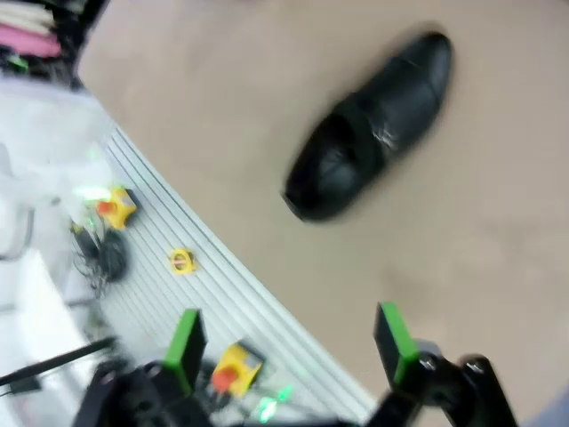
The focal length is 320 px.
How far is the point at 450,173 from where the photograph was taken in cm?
33.2

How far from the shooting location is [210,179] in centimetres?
48.4

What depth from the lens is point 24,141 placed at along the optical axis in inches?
53.99

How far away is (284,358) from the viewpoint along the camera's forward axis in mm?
600

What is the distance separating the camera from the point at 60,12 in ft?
3.512

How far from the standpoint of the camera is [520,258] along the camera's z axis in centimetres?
29.8

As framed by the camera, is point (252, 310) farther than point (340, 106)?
Yes

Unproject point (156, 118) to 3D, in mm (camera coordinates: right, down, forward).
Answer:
(-230, -181, 534)

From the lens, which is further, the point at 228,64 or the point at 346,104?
the point at 228,64

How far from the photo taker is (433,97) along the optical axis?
0.304 metres

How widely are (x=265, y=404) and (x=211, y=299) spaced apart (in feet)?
0.830

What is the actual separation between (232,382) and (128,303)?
438mm

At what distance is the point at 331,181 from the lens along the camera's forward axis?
31.3 centimetres

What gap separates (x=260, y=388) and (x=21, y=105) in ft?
5.809

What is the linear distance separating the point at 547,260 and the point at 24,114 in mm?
2077

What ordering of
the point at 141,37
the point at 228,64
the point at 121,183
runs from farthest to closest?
the point at 121,183 → the point at 141,37 → the point at 228,64

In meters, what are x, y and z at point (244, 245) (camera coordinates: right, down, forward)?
(-0.057, 0.037, 0.461)

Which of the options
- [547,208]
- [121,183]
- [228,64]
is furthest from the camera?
[121,183]

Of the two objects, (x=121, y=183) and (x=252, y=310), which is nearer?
(x=252, y=310)

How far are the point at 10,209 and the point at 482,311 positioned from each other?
87.8 centimetres

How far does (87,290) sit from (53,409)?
22.40 inches

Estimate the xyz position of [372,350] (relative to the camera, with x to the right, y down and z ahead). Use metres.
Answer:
(0.115, 0.171, 0.386)

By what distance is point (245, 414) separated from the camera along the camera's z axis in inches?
24.65
